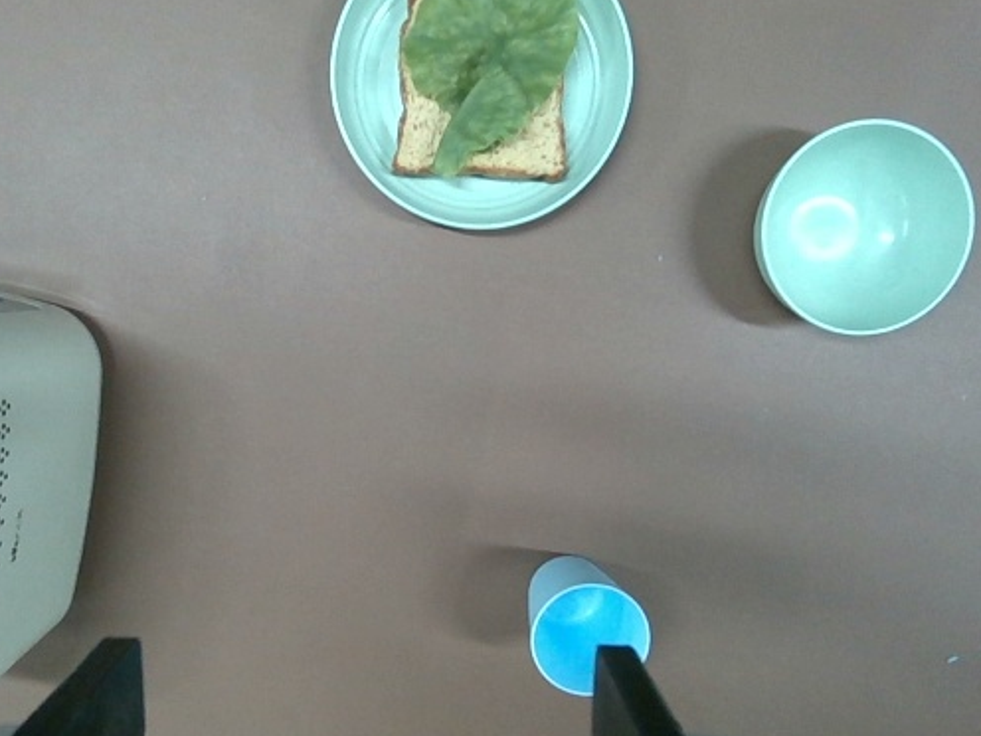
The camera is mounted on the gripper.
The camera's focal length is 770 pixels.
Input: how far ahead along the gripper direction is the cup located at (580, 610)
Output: 38.6 cm
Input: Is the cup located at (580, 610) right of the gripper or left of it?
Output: right
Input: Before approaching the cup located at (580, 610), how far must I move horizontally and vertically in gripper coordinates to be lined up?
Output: right 12.9 cm / down 12.8 cm
